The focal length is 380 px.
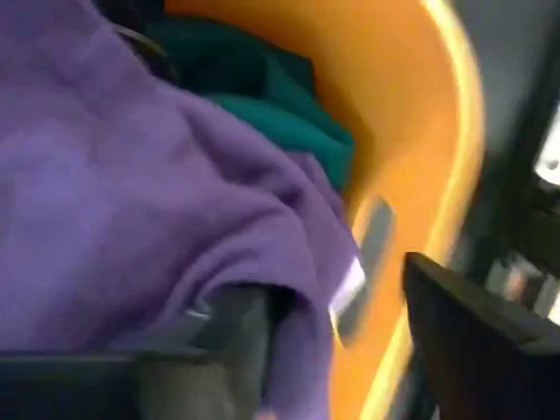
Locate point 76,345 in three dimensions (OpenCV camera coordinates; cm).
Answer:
(-5.3, 3.6, 10.4)

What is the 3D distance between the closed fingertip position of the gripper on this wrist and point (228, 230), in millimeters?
37

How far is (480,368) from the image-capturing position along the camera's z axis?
0.065 metres

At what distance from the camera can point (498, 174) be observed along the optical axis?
0.748 feet

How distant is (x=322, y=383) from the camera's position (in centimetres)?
10.3

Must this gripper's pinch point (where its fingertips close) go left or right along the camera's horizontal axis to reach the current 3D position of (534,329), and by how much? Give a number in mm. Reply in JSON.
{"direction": "right", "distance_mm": 23}

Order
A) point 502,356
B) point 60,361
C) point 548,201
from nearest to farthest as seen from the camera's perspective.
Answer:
point 60,361 → point 502,356 → point 548,201

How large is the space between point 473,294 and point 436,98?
2.55 inches

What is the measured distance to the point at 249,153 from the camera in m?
0.126

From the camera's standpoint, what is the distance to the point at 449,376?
7.7cm

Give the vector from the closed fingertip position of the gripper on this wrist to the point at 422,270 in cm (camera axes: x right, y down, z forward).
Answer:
(1.5, -0.4, -1.8)

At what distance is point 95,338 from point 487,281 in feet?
0.797

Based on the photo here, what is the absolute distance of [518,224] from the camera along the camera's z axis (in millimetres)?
240

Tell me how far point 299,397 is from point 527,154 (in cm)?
21.4

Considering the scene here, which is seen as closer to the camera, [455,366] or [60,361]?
[60,361]

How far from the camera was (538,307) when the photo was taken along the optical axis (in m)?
0.264

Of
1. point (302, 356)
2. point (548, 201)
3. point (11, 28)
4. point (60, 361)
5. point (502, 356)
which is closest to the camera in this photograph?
point (60, 361)

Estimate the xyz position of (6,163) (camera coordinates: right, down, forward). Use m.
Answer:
(-0.076, -0.013, 0.112)

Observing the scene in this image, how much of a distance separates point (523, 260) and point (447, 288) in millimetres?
215

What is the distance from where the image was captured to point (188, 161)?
0.120 meters

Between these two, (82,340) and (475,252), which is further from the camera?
(475,252)

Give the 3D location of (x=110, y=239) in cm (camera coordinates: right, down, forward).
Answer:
(-4.6, 0.8, 10.9)

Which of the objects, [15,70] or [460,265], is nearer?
[15,70]

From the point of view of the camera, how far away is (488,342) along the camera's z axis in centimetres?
6.2

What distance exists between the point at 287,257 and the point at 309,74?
0.348 ft

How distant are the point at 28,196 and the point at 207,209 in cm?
4.9

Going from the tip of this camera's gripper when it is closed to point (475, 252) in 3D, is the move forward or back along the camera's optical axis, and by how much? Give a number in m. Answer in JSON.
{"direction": "forward", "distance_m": 0.136}
